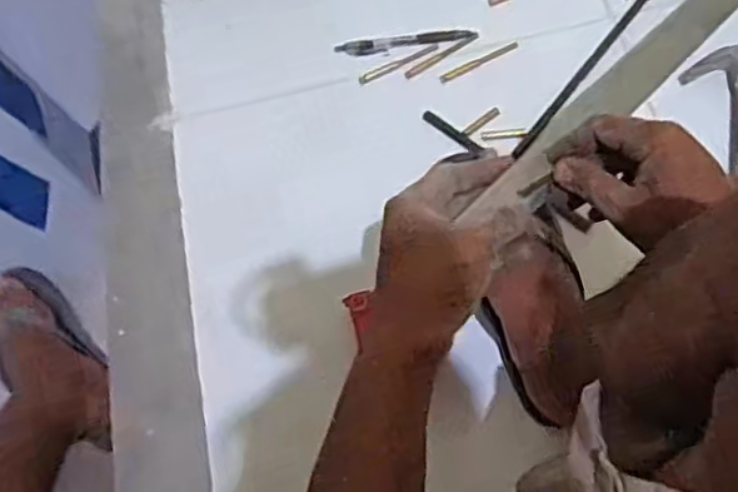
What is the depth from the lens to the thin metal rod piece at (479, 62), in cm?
79.9
